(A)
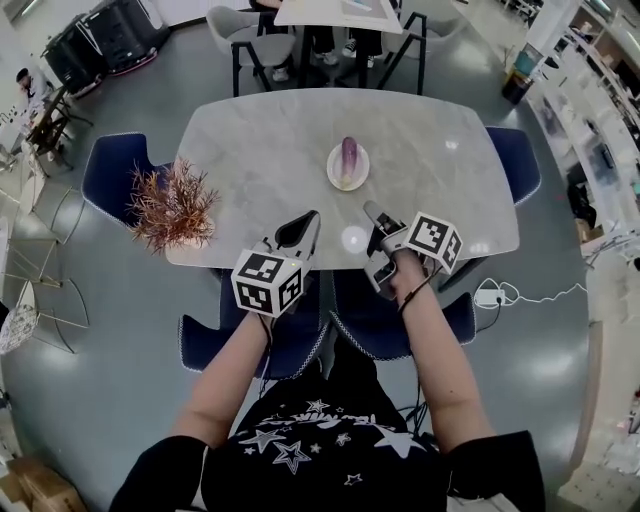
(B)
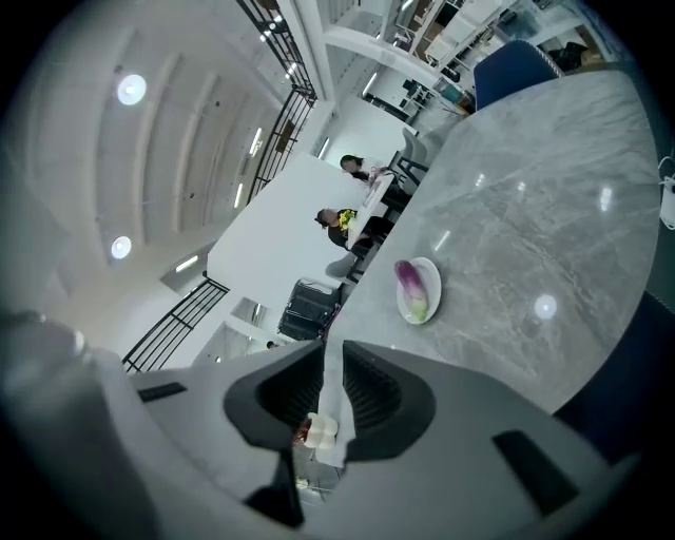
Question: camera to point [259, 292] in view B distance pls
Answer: Approx. 409 centimetres.

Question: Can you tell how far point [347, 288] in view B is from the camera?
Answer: Approx. 358 centimetres.

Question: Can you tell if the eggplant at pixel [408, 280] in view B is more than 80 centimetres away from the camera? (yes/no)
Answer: No.

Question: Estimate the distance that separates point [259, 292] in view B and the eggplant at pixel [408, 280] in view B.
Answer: Approx. 443 centimetres.

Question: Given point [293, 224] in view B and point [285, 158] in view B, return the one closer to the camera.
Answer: Point [293, 224] in view B.

